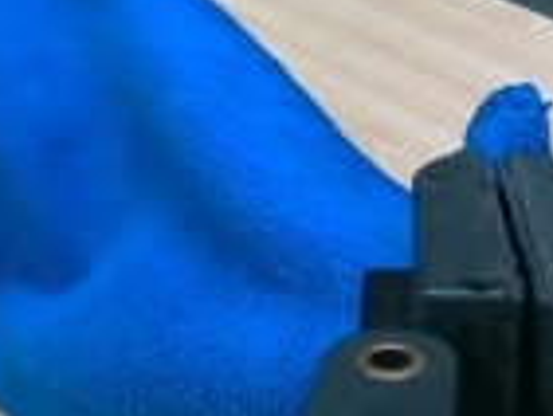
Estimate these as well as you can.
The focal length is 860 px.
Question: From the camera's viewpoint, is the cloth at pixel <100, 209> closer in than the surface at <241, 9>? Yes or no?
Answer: yes

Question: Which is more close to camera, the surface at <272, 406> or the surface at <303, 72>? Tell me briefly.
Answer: Going with the surface at <272, 406>.

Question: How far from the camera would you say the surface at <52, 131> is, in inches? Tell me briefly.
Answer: It's about 6.9 in away.

